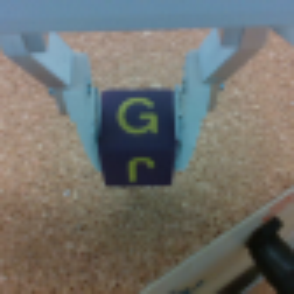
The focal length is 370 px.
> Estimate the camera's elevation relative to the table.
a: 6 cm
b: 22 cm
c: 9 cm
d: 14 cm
b
